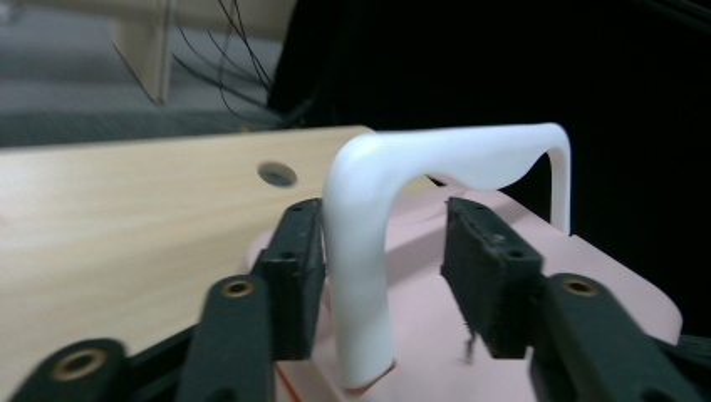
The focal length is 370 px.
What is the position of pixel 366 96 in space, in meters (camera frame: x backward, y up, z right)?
(-1.398, 0.403, 0.043)

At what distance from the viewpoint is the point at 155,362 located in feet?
0.204

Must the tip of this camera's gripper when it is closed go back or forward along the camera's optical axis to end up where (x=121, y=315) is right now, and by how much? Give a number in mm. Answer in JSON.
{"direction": "forward", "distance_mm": 143}

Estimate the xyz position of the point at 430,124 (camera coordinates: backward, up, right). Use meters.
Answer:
(-1.203, 0.253, 0.247)

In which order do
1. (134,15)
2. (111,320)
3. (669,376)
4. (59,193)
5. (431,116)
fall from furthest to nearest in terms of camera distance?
(134,15) > (431,116) > (59,193) > (111,320) > (669,376)

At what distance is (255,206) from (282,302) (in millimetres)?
330

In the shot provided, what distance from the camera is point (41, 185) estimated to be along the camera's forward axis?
0.309 metres

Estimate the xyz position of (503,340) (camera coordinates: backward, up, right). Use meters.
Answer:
(-0.076, -0.029, 0.031)

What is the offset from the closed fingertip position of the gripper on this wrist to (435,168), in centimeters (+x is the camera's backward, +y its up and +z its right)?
(-1.4, 1.9, 1.8)

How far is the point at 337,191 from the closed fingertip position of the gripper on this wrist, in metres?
0.023

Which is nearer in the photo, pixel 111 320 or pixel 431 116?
pixel 111 320

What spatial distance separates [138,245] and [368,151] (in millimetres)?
280

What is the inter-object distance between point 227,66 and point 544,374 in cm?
222.4

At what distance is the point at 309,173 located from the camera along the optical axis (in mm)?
472

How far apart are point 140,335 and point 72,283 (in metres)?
0.064

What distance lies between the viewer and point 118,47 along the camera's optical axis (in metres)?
1.722

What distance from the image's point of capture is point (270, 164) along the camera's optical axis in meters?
0.456

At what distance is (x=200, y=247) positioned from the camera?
32.5 cm

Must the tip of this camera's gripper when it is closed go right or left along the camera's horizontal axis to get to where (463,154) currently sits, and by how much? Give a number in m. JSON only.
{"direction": "right", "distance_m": 0.033}

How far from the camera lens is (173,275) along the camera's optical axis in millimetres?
295

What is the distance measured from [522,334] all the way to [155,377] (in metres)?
0.071

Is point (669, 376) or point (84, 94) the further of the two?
point (84, 94)

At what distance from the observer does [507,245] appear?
0.077m

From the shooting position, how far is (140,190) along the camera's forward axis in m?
0.346

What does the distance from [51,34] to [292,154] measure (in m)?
1.812

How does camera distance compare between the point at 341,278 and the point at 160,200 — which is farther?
the point at 160,200

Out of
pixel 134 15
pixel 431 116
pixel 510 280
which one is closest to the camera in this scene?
pixel 510 280
